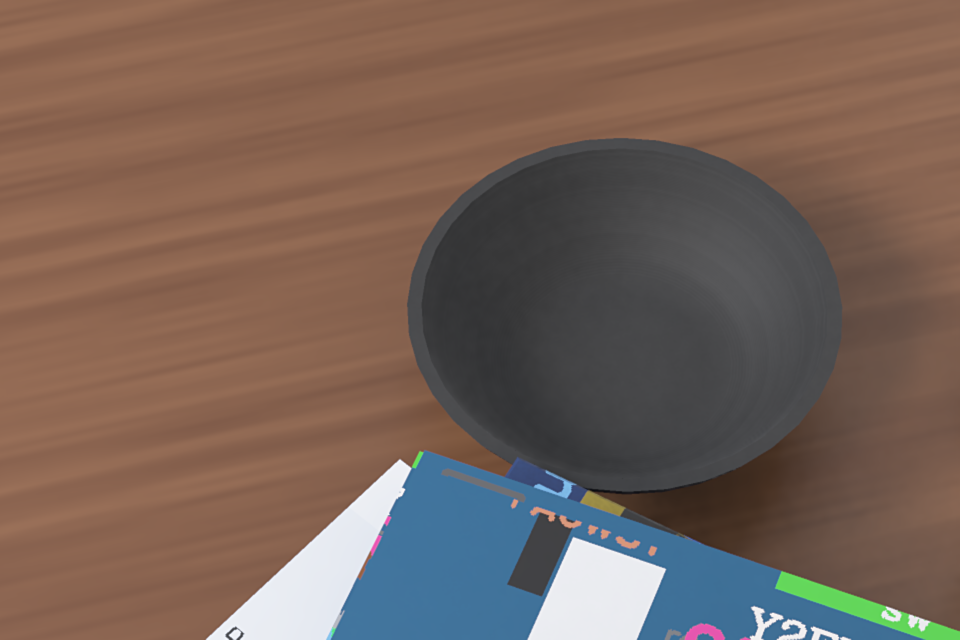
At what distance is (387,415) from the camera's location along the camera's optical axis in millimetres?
512

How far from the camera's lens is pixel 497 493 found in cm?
43.1

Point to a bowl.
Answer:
(625, 314)

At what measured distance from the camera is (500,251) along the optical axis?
521mm

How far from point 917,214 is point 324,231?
5.27 inches

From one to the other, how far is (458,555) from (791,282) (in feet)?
0.40

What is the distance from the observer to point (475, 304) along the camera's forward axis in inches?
20.30

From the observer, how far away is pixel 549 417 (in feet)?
1.66

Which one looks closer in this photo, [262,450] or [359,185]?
[262,450]

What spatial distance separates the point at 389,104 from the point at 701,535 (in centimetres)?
13.5

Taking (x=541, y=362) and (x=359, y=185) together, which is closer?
(x=541, y=362)

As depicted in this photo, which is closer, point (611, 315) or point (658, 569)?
point (658, 569)

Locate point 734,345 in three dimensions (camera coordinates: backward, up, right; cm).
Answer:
(-51.6, -0.5, 5.5)

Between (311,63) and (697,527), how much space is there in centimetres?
15.4

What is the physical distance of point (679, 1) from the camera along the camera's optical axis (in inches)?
22.84

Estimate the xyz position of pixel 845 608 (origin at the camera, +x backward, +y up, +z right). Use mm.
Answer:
(-416, -50, 63)

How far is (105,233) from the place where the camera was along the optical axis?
0.54 m

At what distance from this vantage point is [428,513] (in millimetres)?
429
